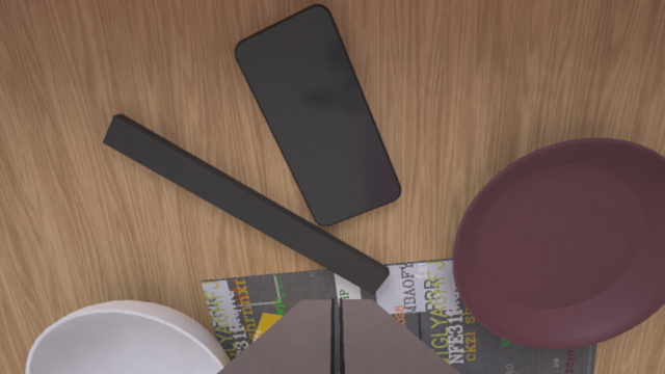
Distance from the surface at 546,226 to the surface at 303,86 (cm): 21.1 centimeters
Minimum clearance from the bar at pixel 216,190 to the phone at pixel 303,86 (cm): 0.4 centimeters
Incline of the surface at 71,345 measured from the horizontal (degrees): 49 degrees
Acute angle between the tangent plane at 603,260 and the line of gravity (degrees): 90 degrees
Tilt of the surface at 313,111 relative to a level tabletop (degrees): 0 degrees
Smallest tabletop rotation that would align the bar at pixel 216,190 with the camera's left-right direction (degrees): 31 degrees
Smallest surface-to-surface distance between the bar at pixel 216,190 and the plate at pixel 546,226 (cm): 4.8 centimeters
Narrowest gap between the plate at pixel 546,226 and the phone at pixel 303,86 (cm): 4.7 centimeters
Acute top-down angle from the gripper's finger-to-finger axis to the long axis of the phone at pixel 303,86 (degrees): 67 degrees
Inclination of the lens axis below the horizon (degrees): 71 degrees
